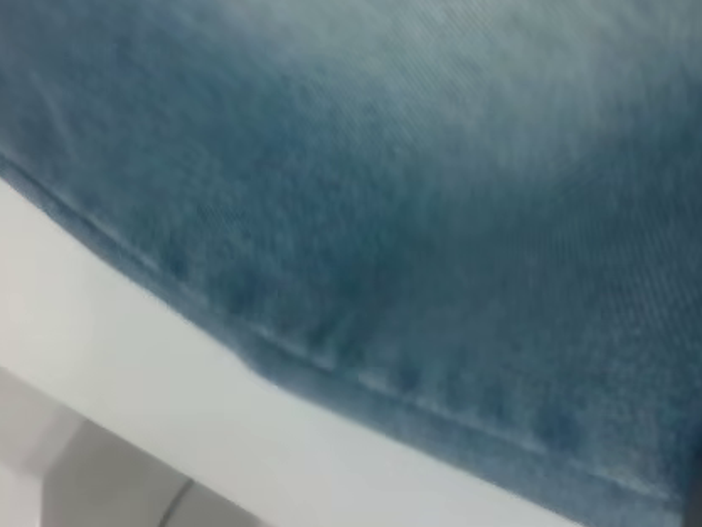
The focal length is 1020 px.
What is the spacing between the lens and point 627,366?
168mm

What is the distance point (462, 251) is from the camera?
183mm

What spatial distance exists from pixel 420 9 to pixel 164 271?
0.294 ft

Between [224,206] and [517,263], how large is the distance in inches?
2.70

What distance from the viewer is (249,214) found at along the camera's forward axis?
0.21 metres

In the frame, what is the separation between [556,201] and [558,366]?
29 mm

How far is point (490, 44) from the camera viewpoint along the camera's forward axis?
0.552 ft

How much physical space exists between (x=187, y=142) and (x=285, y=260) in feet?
0.11

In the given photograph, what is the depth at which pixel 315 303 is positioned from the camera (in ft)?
0.68

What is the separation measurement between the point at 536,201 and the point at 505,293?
0.02 m

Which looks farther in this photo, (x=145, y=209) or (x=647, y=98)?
(x=145, y=209)

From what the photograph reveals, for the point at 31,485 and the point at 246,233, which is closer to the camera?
the point at 246,233

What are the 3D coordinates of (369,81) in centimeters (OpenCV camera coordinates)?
(0.3, -3.3, 18.5)

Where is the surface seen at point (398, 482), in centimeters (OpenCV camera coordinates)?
(1.1, 4.9, 22.9)

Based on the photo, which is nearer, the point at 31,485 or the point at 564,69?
the point at 564,69

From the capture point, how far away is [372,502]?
0.23m

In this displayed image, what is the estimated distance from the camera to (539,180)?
16.9cm

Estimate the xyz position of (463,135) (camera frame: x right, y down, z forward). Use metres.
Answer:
(0.019, -0.022, 0.176)

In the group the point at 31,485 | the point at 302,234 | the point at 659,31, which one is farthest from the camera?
the point at 31,485

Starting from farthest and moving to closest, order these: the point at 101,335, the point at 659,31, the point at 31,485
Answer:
1. the point at 31,485
2. the point at 101,335
3. the point at 659,31

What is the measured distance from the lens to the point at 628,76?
0.510 feet

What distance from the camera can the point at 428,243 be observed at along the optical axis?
0.19 meters

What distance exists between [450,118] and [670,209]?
0.04 metres
